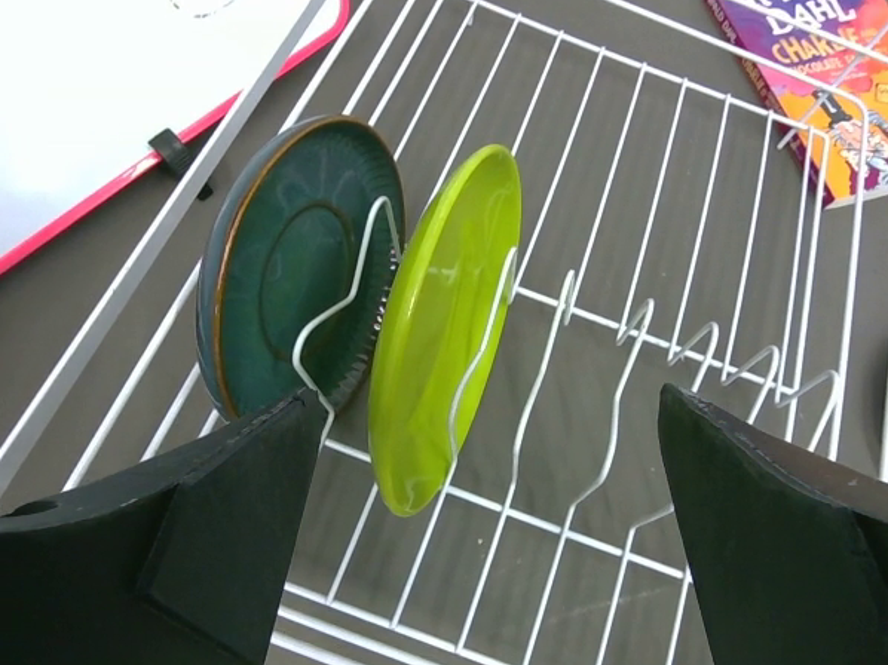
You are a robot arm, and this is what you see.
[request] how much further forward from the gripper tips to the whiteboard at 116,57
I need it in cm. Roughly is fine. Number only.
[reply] 21
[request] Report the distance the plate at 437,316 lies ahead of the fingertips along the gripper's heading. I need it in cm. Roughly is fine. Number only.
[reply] 5
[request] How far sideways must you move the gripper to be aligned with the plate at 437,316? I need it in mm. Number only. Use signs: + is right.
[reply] -17
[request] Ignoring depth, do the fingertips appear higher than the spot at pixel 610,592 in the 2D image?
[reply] yes
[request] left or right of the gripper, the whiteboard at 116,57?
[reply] left
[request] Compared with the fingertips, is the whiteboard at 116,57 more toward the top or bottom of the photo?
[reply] top
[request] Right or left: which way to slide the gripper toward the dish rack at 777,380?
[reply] right
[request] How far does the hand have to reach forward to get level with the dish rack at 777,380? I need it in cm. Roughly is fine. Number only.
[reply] 11
